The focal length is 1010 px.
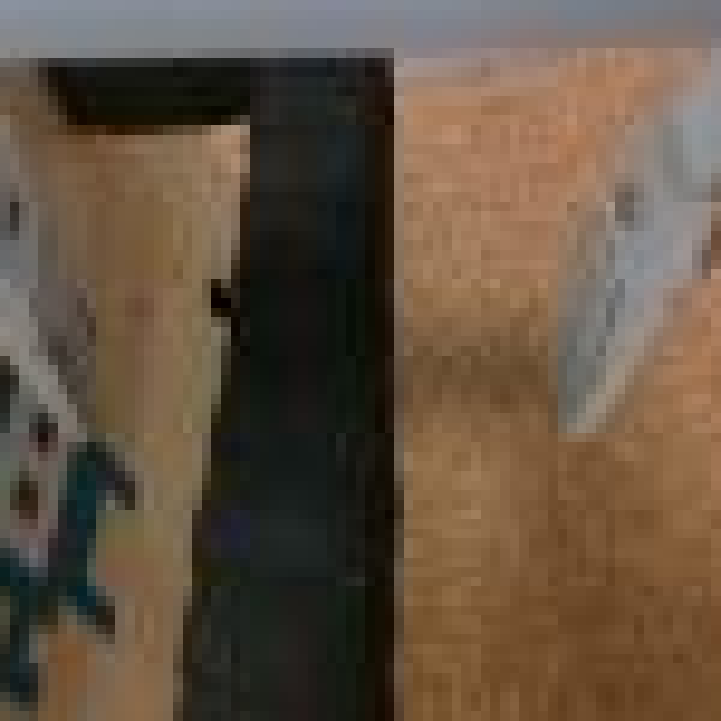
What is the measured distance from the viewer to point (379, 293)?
6.90 inches

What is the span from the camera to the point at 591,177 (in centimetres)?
38.7

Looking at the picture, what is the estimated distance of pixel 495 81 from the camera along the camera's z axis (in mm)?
433

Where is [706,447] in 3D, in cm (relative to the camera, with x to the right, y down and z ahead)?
(10.6, 2.7, 31.0)

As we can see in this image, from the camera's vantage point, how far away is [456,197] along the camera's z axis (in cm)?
39.9

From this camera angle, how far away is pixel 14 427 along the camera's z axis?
0.208 meters

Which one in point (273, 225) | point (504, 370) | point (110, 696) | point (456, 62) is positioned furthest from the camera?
point (456, 62)

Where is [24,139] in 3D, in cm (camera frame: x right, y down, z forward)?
(-7.5, -4.9, 22.7)

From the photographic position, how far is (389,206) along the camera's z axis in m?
0.191

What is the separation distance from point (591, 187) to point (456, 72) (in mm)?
95

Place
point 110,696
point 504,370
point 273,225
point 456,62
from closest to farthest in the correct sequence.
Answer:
point 273,225 → point 110,696 → point 504,370 → point 456,62

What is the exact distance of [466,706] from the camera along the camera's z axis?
281mm

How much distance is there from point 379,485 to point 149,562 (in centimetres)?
12.4

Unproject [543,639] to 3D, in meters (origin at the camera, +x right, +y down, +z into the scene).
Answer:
(0.052, 0.079, 0.287)

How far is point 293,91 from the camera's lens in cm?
20.2

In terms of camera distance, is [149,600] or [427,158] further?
[427,158]

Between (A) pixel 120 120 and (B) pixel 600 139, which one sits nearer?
(A) pixel 120 120

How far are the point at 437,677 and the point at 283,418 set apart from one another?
15.7 cm

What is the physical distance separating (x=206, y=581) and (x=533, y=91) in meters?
0.328

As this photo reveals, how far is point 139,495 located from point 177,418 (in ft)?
0.112

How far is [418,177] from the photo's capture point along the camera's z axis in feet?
1.347

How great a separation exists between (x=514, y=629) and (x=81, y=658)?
12.6cm

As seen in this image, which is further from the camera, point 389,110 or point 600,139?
point 600,139
